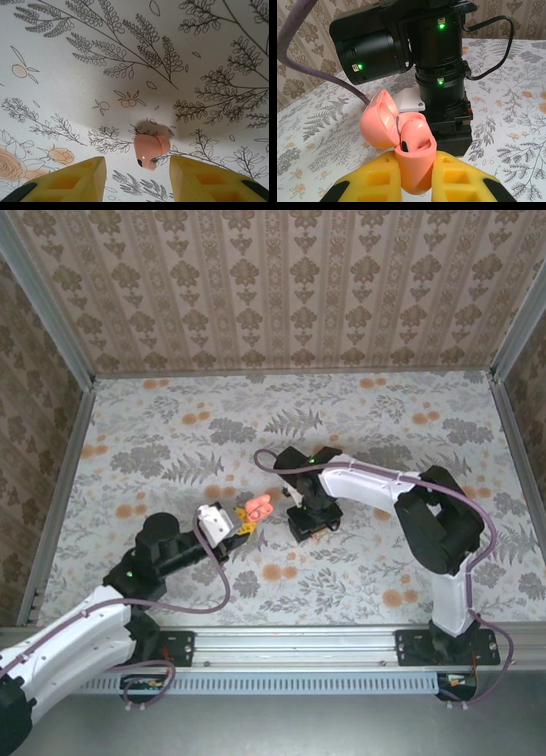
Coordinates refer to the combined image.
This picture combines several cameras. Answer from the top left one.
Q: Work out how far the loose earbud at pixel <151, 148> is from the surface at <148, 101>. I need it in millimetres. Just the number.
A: 29
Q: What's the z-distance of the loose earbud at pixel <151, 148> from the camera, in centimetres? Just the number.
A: 10.1
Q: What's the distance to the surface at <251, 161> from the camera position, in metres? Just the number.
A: 0.108
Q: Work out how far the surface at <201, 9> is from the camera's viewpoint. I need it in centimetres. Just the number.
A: 7.2
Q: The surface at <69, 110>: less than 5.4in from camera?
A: Yes
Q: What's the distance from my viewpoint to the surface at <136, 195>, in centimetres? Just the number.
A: 13.5
